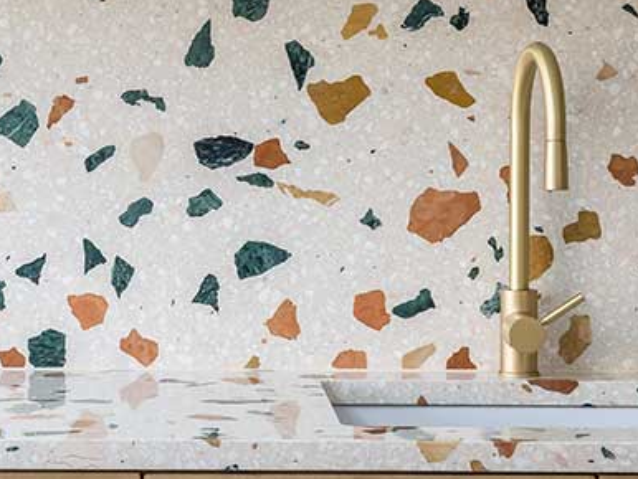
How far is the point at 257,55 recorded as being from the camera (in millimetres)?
1811

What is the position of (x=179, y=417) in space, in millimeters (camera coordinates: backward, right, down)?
(-1401, -150, 191)

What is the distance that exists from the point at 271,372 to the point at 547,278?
1.34 ft

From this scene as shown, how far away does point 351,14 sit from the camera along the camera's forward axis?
181 cm

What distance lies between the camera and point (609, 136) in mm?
1805

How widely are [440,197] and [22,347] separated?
0.62 m

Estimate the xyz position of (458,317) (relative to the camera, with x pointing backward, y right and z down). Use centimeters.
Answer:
(-182, 20, 11)

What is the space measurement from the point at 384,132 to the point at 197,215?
0.28 meters

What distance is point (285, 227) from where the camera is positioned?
5.97 feet

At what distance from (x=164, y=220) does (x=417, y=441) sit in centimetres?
70

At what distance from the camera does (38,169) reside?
1826 mm

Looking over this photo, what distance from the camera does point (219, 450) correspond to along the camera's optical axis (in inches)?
49.0

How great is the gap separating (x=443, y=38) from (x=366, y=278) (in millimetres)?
349

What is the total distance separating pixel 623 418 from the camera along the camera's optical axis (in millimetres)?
1719

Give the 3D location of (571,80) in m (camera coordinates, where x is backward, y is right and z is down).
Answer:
(-1.80, 0.35, -0.22)

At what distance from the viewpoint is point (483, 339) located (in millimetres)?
1819

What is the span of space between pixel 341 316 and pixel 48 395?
17.4 inches

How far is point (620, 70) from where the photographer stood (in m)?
1.80
